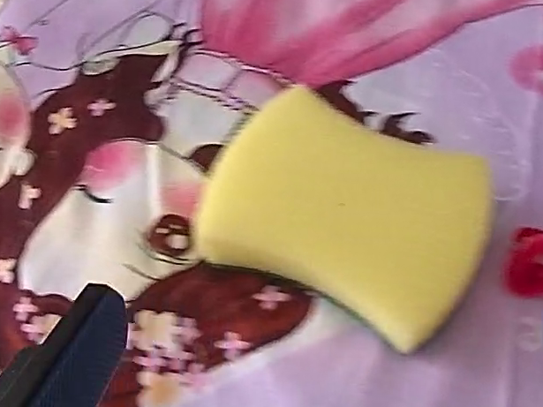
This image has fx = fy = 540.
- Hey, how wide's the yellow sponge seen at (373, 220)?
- Best guess: 6.1 centimeters.
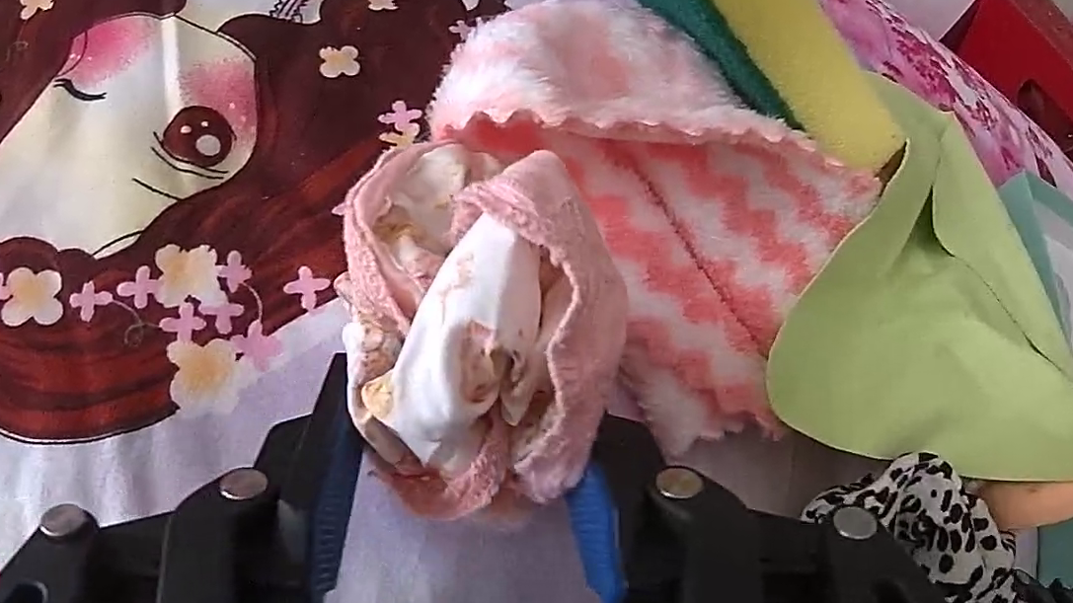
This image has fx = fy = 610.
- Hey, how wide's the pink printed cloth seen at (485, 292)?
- Best guess: 4.6 centimeters.
